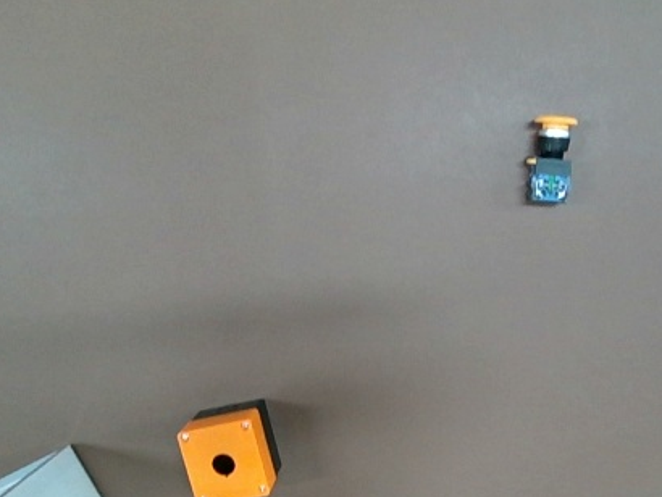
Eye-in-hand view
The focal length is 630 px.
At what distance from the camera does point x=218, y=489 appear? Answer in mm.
584 mm
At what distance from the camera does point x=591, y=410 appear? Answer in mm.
597 mm
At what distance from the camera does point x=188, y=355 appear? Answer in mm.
641 mm
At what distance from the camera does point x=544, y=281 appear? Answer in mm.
593 mm
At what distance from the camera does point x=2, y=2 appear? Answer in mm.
631 mm
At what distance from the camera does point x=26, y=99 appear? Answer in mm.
637 mm
